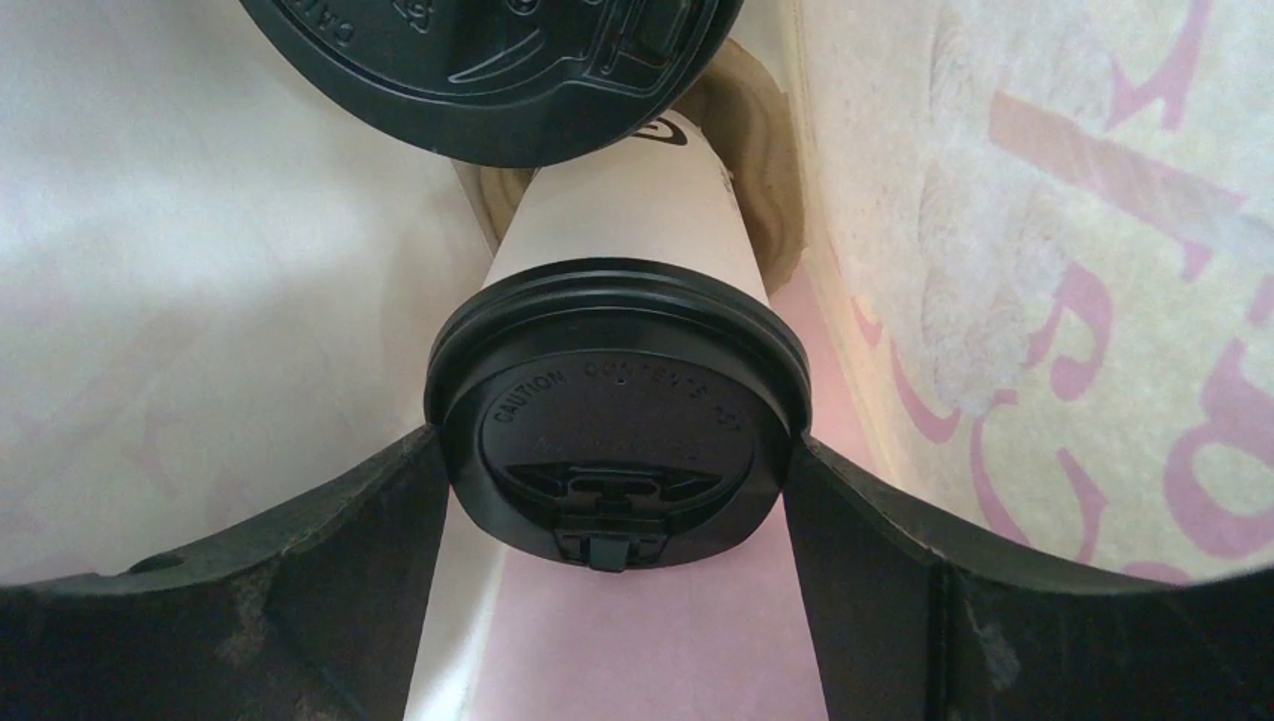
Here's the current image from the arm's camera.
Question: Would you mind estimating how wide the black lid at <616, 397> is? Round it.
Answer: I'd estimate 0.08 m.

